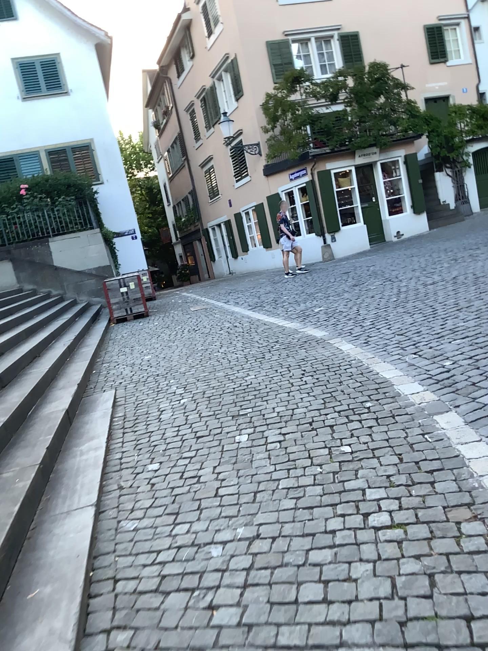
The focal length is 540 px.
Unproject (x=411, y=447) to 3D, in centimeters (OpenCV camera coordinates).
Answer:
(90, 69, 288)

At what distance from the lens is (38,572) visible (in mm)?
2279

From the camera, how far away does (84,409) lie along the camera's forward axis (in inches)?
185

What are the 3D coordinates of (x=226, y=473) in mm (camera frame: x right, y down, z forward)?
(-92, 863, 3014)

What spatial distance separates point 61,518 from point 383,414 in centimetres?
198

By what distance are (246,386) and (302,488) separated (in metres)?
2.00

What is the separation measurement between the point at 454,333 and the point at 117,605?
3770mm

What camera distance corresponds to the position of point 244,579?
80.4 inches

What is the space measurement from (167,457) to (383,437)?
1.33m

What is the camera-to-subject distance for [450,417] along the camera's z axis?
3174 mm

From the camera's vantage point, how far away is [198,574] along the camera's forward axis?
2.14m

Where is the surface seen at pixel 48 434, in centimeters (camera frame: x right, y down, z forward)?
(-139, 83, 386)

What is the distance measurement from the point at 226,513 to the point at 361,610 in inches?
36.0

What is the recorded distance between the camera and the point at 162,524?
2.58 meters

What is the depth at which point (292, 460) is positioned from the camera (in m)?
3.02

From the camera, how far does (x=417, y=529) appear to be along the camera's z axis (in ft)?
7.06

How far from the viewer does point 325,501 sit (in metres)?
2.50
